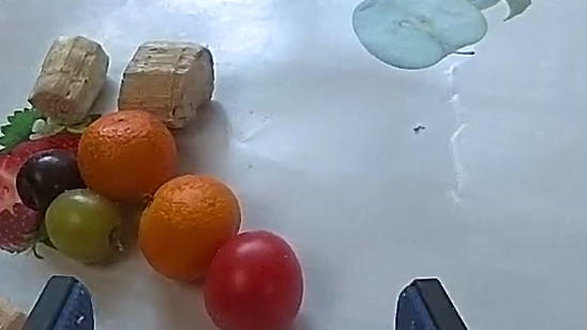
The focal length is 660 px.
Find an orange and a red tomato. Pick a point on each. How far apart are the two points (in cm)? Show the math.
Orange: at (190, 216), depth ≈ 20.6 cm
Red tomato: at (255, 284), depth ≈ 18.6 cm
Offset in the image plane ≈ 2.6 cm
Depth offset = 20.6 - 18.6 = 2.0 cm
Distance = √(offset in the image plane² + depth offset²) = √(2.6² + 2.0²) = 3.3 cm
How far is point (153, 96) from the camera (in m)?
0.257
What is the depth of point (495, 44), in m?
0.270
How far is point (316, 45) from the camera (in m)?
0.292
